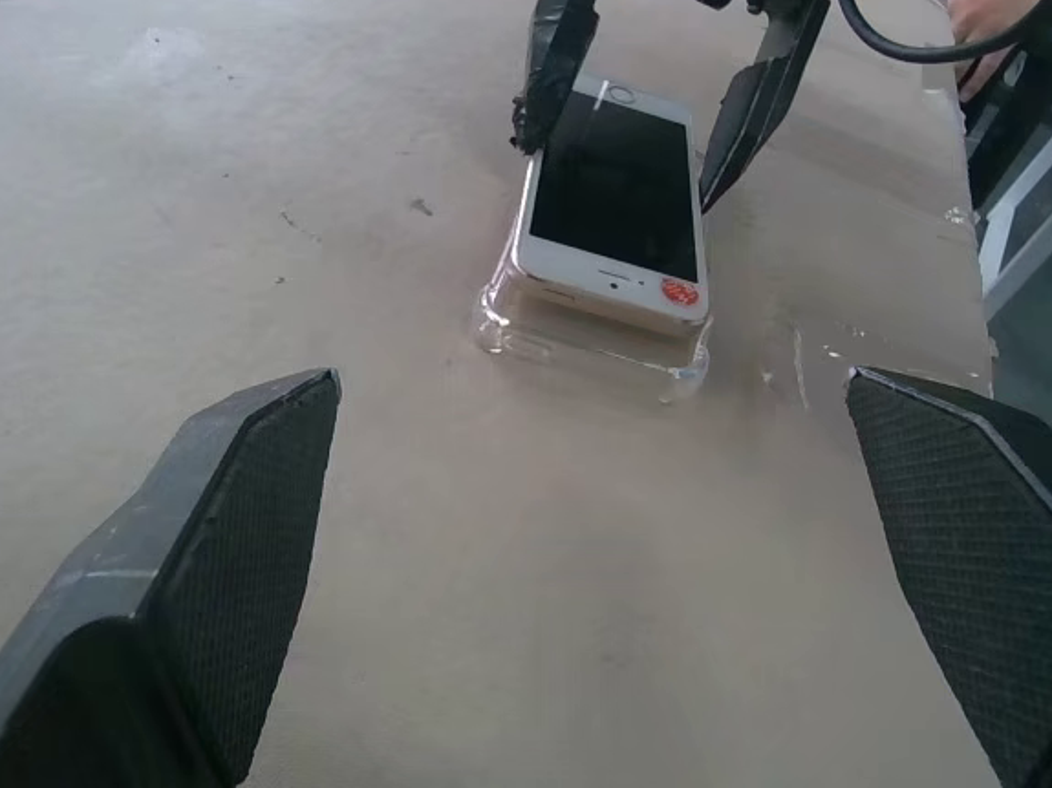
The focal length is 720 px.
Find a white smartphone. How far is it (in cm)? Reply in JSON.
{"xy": [606, 244], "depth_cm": 20.0}
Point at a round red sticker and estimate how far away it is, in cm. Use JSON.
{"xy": [679, 293], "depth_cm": 19.3}
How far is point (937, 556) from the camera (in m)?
0.080
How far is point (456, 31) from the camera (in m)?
0.302
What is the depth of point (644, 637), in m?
0.136
